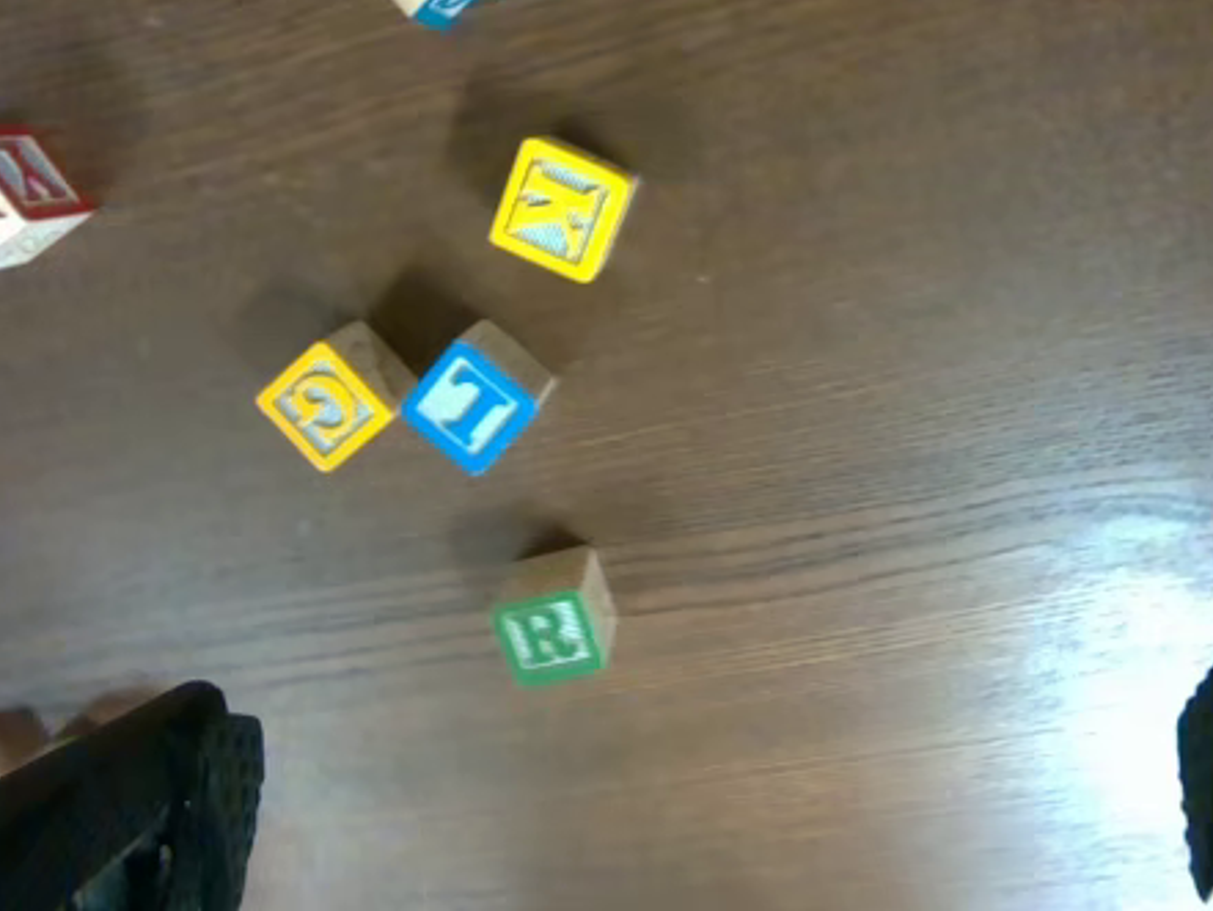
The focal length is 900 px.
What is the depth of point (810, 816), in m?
0.336
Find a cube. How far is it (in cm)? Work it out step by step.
Position in the image: (556, 606)
Edge pixels: (540, 556), (568, 677)
Apparent size = √((568 − 540)² + (677 − 556)²) = 124 px
Real size ≈ 4.0 cm
Depth = focal length × real size ÷ apparent size = 900 × 4.0 ÷ 124 = 29.0 cm
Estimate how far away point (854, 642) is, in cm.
31.0
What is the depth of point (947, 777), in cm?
32.7
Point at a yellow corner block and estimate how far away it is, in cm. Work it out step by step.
Position in the image: (567, 191)
Edge pixels: (507, 187), (617, 231)
Apparent size = √((617 − 507)² + (231 − 187)²) = 118 px
Real size ≈ 3.1 cm
Depth = focal length × real size ÷ apparent size = 900 × 3.1 ÷ 118 = 23.6 cm
